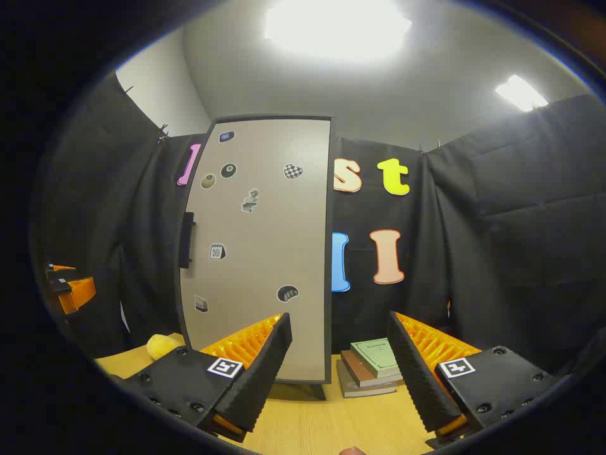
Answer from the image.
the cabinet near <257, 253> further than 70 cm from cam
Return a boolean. false
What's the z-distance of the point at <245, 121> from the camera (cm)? 51.9 cm
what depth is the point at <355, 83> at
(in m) 1.425 m
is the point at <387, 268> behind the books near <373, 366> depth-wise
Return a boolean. true
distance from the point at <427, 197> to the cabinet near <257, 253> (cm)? 93.3 cm
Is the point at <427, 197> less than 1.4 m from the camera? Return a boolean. true
